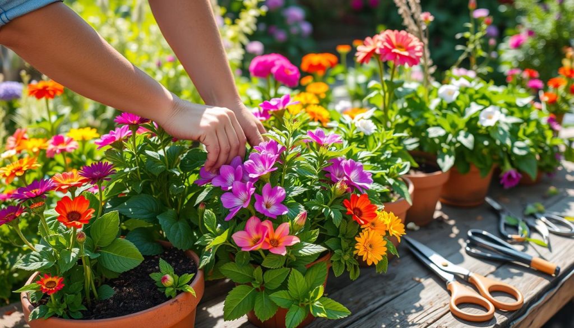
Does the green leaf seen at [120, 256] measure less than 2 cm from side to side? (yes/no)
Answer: no
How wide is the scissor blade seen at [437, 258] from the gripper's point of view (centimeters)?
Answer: 1.5
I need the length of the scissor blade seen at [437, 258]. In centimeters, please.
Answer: 10.6
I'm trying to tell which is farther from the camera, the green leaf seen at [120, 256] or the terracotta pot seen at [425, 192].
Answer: terracotta pot
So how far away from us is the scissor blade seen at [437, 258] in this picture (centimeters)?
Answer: 110.1
